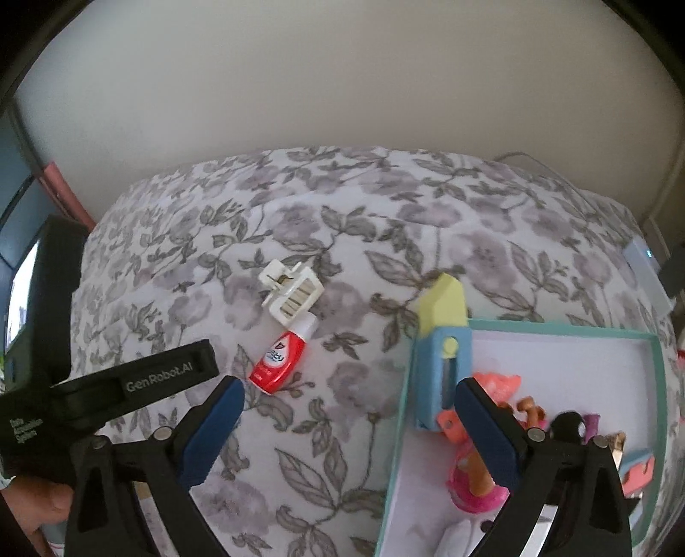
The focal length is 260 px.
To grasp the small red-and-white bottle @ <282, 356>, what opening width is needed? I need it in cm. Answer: 2.5 cm
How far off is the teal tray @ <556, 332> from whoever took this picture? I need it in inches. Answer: 6.5 in
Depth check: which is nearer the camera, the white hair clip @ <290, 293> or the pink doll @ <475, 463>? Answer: the pink doll
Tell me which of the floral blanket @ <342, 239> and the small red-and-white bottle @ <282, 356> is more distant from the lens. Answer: the floral blanket
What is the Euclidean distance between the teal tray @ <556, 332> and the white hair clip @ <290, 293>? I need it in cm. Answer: 22.3 cm
